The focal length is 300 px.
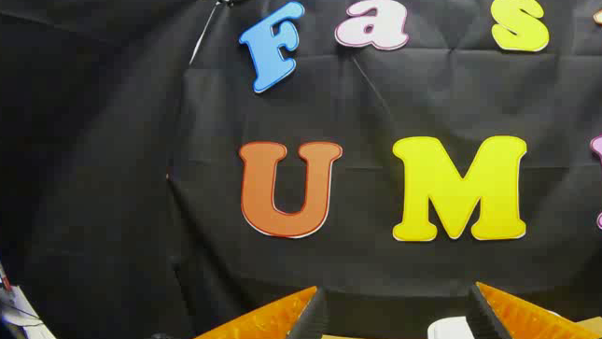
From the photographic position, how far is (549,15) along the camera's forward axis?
55.5cm

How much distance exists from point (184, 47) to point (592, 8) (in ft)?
4.470

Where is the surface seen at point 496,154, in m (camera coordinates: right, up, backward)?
(0.469, 0.043, -0.611)

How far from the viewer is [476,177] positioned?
2.050 feet

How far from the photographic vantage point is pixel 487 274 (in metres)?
0.588

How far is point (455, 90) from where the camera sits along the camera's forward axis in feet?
2.191

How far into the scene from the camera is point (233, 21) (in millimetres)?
956

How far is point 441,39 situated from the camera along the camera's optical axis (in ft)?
2.285

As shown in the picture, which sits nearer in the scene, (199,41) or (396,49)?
(396,49)

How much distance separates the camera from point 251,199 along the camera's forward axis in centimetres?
82.7

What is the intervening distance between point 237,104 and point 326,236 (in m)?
0.509

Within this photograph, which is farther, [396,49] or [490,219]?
[396,49]

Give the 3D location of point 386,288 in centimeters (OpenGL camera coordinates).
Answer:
(19.5, -33.9, -67.0)

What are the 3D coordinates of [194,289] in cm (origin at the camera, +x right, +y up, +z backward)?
(-37.5, -41.7, -85.6)

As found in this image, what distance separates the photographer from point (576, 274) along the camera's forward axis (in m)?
0.482

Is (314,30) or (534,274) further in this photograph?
(314,30)

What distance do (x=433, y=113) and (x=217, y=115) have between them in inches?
24.64

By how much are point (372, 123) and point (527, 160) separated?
1.374 ft

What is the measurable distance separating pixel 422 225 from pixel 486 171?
22.3cm

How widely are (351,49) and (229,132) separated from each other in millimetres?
447

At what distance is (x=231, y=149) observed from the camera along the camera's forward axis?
0.868 m
